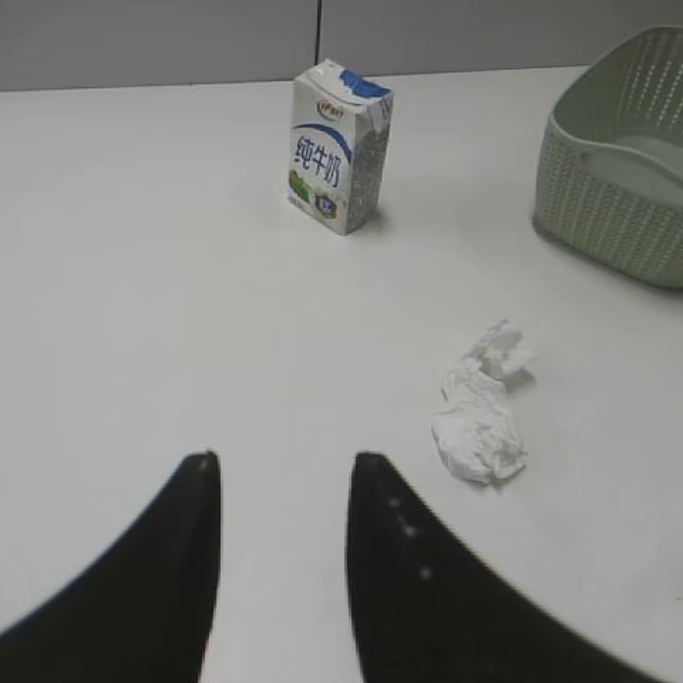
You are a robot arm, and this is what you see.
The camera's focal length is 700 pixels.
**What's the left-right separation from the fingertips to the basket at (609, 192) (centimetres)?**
21.2cm to the right

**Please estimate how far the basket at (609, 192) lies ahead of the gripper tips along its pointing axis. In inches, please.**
13.8in

